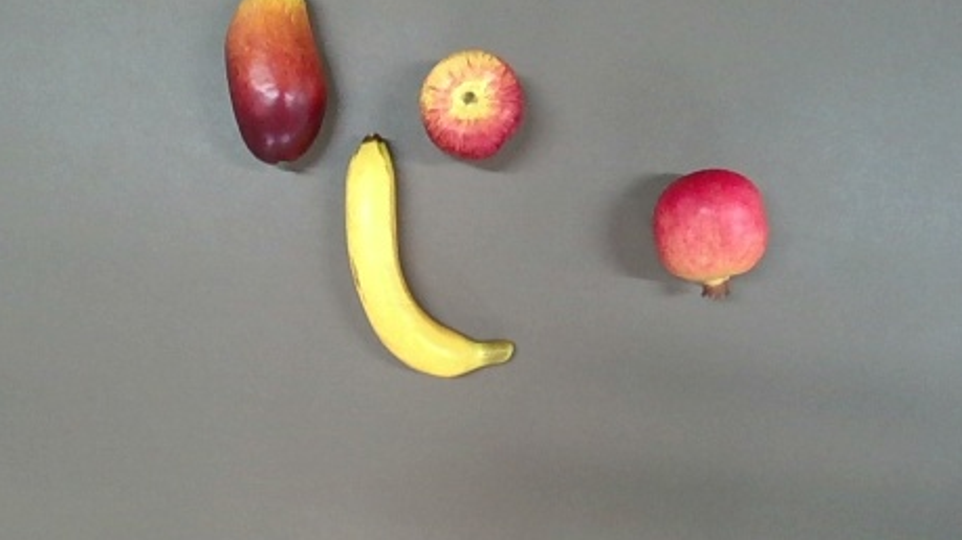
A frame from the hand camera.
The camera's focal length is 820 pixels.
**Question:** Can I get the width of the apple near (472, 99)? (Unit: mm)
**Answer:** 70 mm

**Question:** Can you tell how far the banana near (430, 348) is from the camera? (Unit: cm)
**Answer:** 59.5 cm

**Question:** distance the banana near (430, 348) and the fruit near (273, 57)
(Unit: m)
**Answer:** 0.227 m

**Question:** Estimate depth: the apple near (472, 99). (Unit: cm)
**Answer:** 53.2 cm

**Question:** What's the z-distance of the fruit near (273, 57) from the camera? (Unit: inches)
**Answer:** 21.4 in

